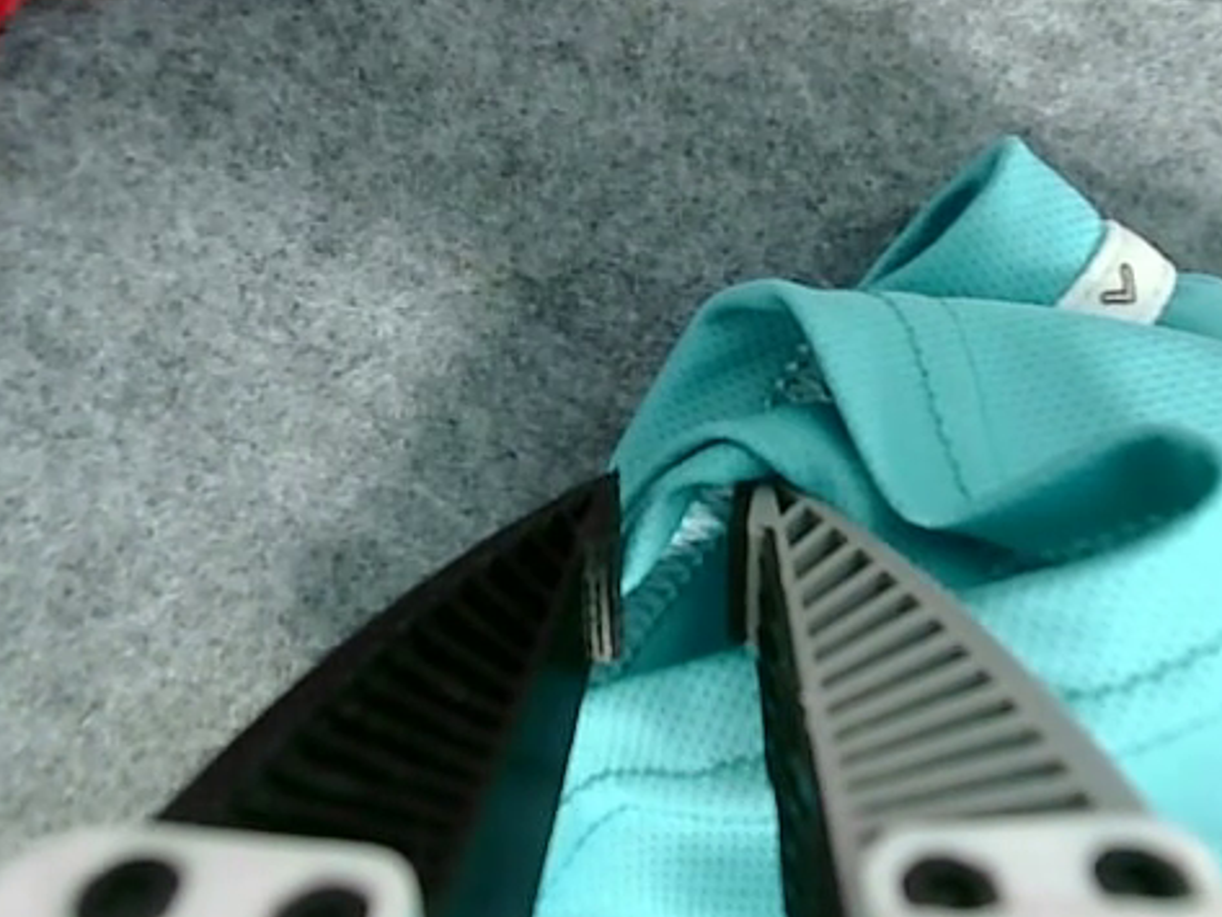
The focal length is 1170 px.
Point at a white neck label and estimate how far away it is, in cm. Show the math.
Location: (1127, 282)
Edge pixels: (1088, 263), (1163, 309)
Size in pixels = √((1163 - 1088)² + (309 - 263)²) = 88 px
Physical size ≈ 1.0 cm
Depth = focal length · physical size / size in pixels = 1170 · 1.0 / 88 = 13.3 cm
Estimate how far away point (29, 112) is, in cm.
14.3
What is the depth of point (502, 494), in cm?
15.0
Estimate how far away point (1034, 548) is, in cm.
12.8
